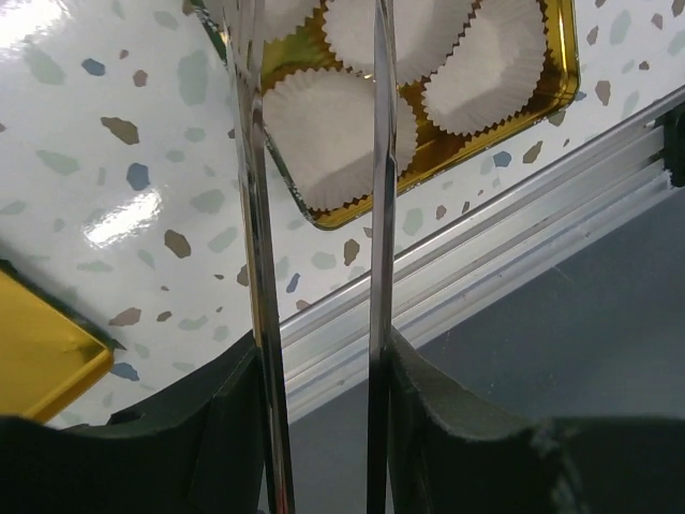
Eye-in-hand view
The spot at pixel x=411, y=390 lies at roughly 85 mm from the camera.
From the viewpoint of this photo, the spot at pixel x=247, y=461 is 96 mm away.
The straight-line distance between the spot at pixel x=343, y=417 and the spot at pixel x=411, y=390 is 301 mm.
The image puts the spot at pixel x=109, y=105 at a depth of 216 mm.
